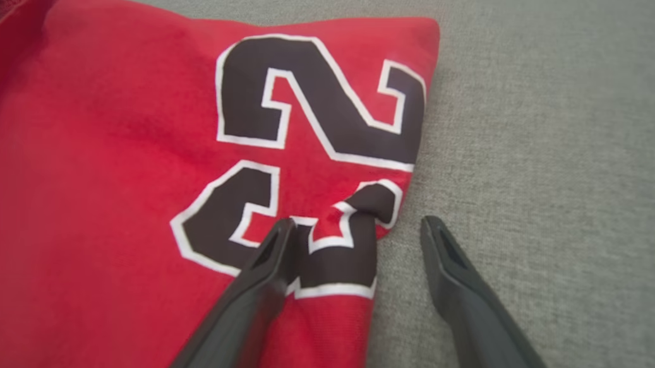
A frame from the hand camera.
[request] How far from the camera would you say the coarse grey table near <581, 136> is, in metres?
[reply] about 0.102 m
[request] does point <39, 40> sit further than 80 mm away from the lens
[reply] yes
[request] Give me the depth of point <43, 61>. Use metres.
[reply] about 0.148 m
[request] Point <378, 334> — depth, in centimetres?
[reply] about 8.6 cm
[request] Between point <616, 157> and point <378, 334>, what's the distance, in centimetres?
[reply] about 9.7 cm
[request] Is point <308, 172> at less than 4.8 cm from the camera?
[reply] no
